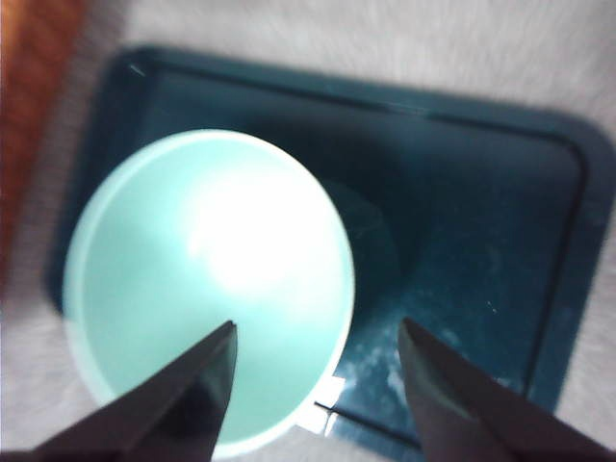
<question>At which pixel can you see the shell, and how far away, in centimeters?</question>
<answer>I can't spot any shell.</answer>
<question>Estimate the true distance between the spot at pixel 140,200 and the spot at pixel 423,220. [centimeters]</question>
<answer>I'd say 12.9 centimeters.</answer>
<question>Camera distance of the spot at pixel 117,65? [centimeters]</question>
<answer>The depth is 25.7 centimeters.</answer>
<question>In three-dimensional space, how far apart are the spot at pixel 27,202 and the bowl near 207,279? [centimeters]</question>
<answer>~13.5 centimeters</answer>
